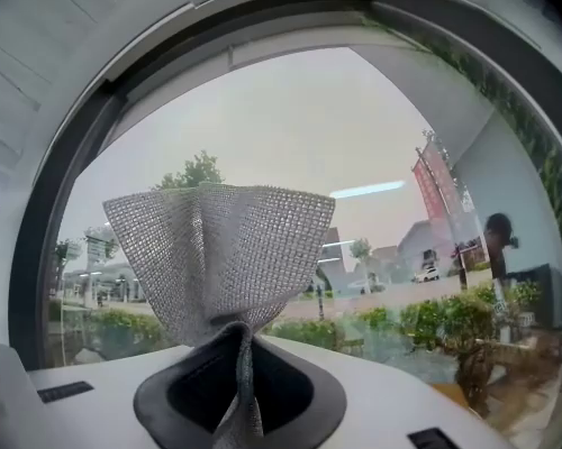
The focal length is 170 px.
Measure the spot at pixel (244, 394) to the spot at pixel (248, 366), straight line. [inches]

0.7 in

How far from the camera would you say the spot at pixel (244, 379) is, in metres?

0.059 m

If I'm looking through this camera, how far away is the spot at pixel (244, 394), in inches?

2.2 in

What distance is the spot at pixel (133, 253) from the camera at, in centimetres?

6.8 cm

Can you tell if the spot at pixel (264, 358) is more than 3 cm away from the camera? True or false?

true

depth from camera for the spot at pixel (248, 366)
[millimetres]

62 mm

